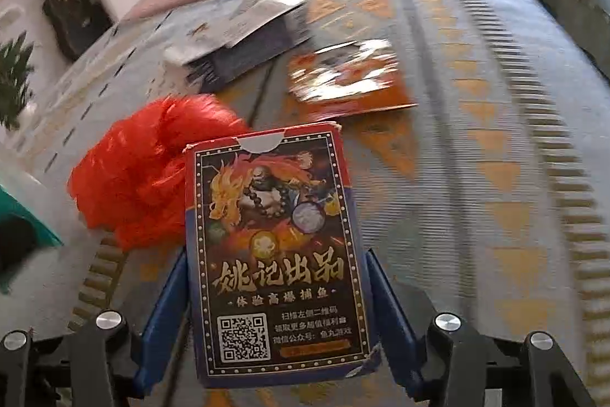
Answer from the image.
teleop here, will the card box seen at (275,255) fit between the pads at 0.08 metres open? yes
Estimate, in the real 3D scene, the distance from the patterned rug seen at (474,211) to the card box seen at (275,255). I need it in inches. 4.4 inches
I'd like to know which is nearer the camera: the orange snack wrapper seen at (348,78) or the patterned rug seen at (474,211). the patterned rug
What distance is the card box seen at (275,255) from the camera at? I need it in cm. 10.3 centimetres
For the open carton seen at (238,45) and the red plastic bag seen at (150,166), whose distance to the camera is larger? the open carton
